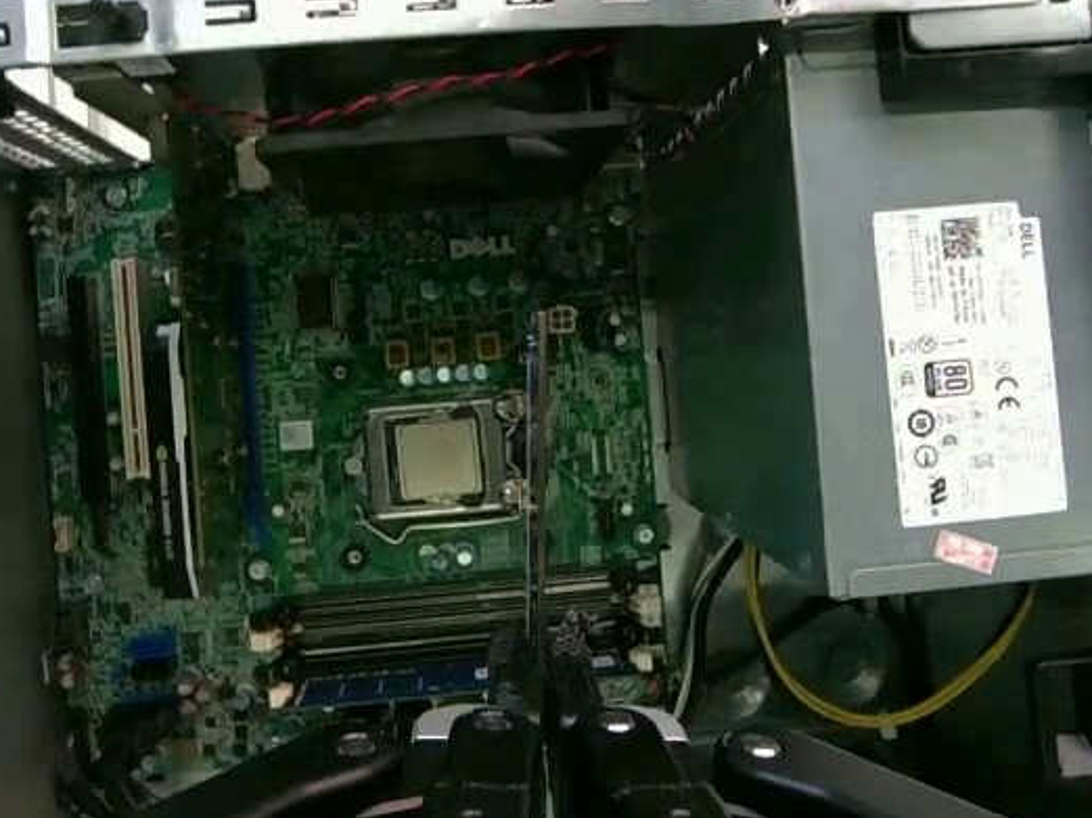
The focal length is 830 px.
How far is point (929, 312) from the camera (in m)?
0.20
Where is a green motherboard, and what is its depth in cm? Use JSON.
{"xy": [287, 390], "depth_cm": 33.7}
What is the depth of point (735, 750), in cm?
11.0
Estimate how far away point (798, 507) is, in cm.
21.7
